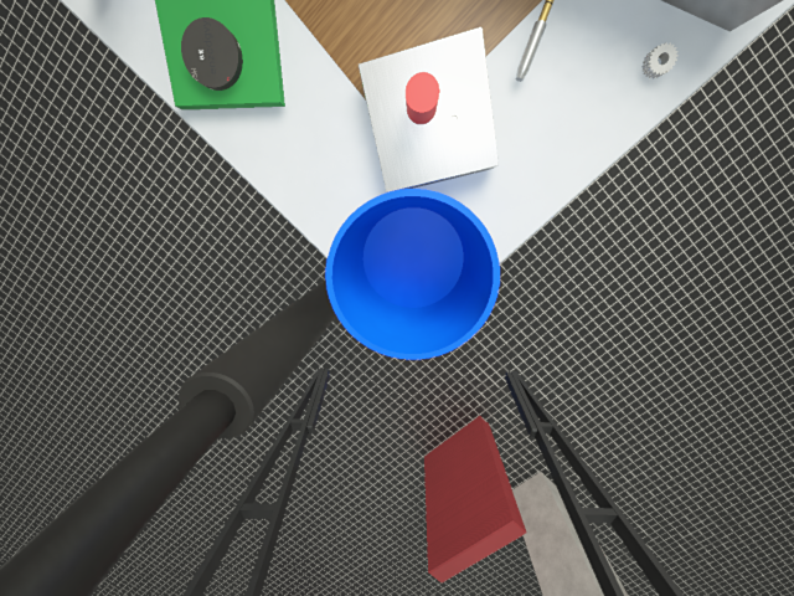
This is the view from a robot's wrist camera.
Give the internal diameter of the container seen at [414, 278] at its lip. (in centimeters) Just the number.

10.8

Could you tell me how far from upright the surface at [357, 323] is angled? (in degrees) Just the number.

2

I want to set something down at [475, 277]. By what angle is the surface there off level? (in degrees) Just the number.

87

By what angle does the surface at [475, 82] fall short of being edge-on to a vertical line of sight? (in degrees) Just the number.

90

